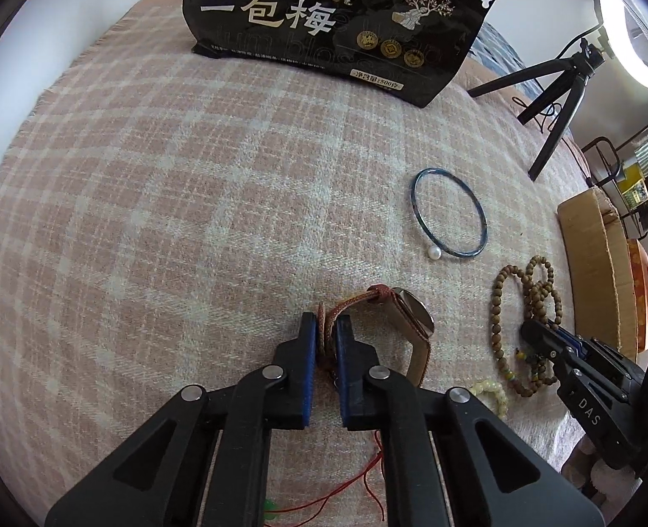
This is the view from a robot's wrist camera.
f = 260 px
Prompt: What is the distance between the camera and point (304, 312)?
(A) 8.1 cm
(B) 12.0 cm
Response: (B)

Prompt: In this picture, how far from the camera is point (337, 240)?
(A) 7.7 cm
(B) 14.1 cm
Response: (B)

Prompt: Tell me if point (143, 243) is beyond 5 cm from the camera.
(A) No
(B) Yes
Response: (B)

Prompt: Could you tell me how far apart point (337, 240) and point (465, 243) really are?
(A) 5.0 cm
(B) 9.3 cm
Response: (B)

